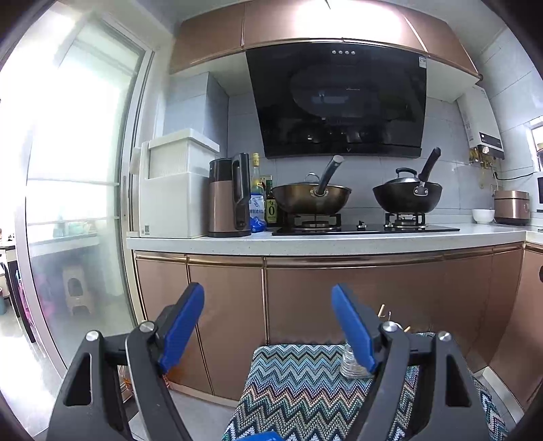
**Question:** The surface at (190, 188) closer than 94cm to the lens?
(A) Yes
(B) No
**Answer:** A

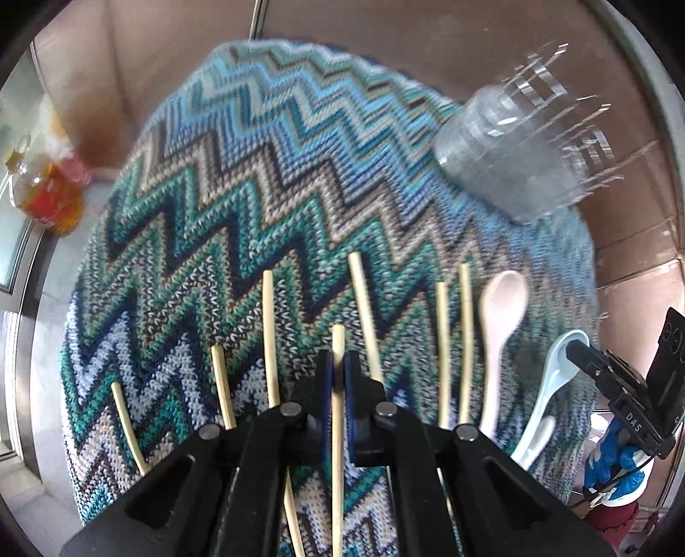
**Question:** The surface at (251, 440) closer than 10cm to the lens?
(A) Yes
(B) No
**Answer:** A

